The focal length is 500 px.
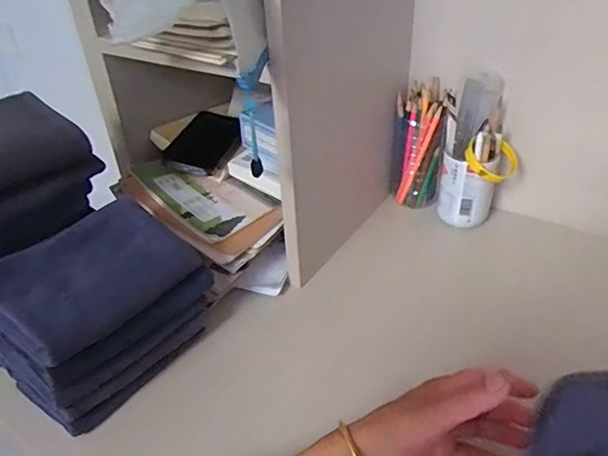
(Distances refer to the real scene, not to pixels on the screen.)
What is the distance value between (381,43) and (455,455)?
0.45 m

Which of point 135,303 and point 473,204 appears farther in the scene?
point 473,204

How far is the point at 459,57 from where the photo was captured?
66.9 centimetres

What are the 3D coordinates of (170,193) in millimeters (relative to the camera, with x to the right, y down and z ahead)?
(-165, -43, 610)

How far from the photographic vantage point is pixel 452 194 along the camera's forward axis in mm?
648

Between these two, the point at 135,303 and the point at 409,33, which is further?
the point at 409,33

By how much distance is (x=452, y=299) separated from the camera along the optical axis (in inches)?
32.83

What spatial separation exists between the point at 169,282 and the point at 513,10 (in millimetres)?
559

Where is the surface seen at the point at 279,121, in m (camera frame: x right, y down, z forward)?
(-0.025, -0.104, 0.484)

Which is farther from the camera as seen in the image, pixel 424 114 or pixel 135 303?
pixel 424 114

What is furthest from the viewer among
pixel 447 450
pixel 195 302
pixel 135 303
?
pixel 195 302

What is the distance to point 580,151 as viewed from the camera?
71.8 cm

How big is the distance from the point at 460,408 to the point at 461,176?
36.2 cm

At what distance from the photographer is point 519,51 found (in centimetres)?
68.1

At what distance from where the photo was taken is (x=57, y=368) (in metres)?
0.39

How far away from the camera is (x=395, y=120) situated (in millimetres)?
683

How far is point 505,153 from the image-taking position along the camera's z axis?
634mm

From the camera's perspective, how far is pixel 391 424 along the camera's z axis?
353 millimetres

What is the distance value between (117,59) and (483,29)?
476mm

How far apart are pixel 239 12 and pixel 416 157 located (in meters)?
0.37

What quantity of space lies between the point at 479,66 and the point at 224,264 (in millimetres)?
435

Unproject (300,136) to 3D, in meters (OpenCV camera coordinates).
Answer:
(-0.004, -0.101, 0.548)

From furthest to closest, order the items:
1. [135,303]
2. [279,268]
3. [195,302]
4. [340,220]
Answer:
1. [340,220]
2. [279,268]
3. [195,302]
4. [135,303]
